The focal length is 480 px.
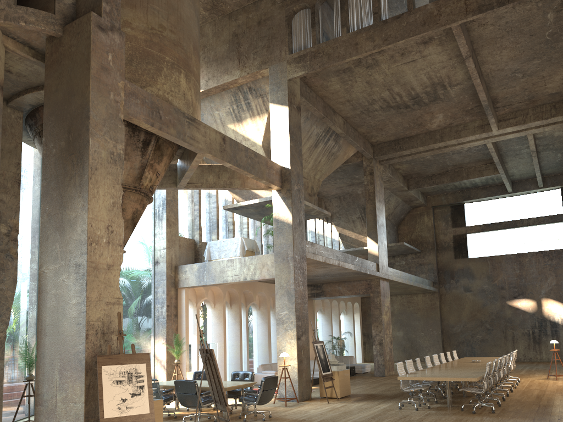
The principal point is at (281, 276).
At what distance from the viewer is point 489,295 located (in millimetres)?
25842

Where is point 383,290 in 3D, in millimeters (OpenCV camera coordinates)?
(4093, 588, 19392)

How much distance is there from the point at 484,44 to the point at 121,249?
11.5 m

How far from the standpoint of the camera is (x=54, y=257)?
695 centimetres

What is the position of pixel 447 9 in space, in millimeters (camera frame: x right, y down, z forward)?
(3891, -6255, 11303)

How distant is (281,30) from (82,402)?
1165cm

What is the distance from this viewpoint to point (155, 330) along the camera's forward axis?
15169mm

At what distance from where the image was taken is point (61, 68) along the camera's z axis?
286 inches

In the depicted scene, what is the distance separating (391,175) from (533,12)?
34.6 ft

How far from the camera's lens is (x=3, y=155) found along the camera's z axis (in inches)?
366

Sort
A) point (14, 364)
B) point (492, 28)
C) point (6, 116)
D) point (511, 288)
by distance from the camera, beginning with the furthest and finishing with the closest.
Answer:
point (14, 364)
point (511, 288)
point (492, 28)
point (6, 116)

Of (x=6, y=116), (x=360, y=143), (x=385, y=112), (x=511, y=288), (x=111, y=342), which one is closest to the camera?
(x=111, y=342)

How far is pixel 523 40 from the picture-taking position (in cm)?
1293

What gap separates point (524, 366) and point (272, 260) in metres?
14.6

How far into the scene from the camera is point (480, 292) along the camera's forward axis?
85.6 ft

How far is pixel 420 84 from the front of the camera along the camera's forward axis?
49.5ft

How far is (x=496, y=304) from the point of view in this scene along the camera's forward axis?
84.2ft

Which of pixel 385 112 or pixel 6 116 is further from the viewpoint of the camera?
pixel 385 112

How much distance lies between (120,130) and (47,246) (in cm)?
203

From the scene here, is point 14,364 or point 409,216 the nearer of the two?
point 409,216

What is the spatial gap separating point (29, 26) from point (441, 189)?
23034mm

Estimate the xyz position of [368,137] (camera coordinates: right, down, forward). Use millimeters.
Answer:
(3437, -5473, 19059)

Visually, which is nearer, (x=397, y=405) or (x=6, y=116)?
(x=6, y=116)
